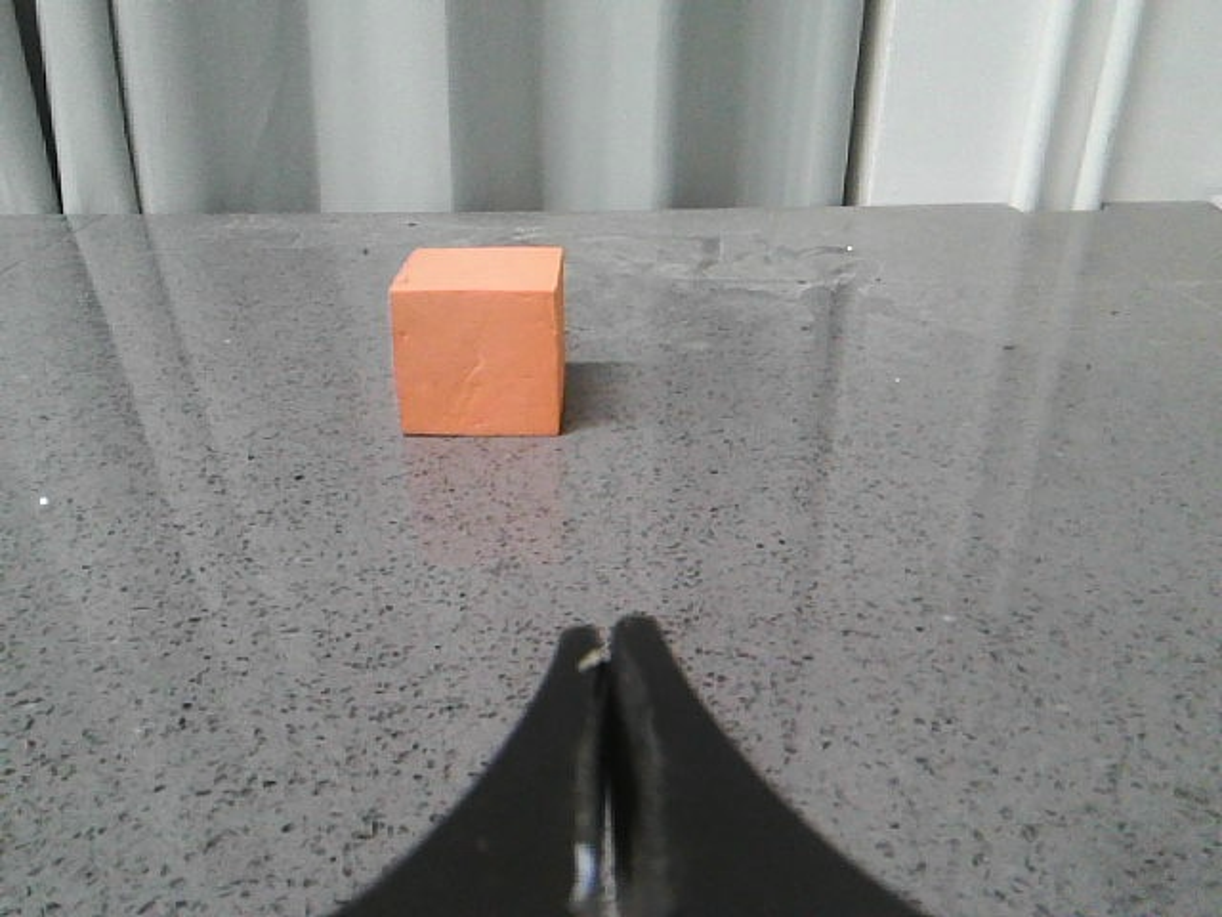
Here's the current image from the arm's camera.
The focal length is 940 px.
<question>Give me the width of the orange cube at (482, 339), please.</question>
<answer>63 mm wide.</answer>
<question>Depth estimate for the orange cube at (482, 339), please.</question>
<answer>Roughly 348 mm.</answer>
